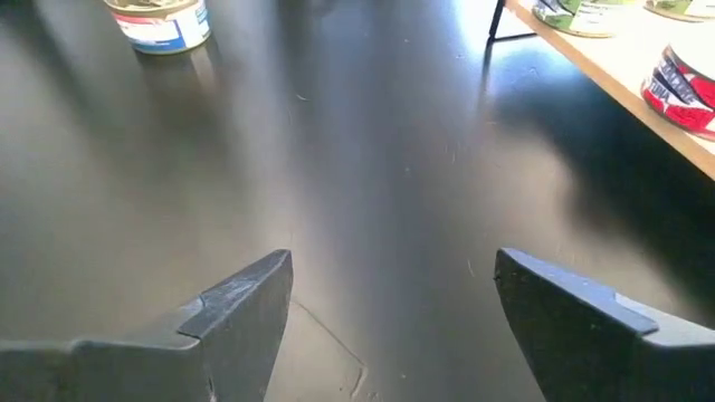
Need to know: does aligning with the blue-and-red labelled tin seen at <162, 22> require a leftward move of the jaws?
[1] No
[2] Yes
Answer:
[2]
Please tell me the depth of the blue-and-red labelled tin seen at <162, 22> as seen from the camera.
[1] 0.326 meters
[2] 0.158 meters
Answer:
[1]
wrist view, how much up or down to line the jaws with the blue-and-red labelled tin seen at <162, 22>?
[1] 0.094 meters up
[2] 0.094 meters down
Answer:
[1]
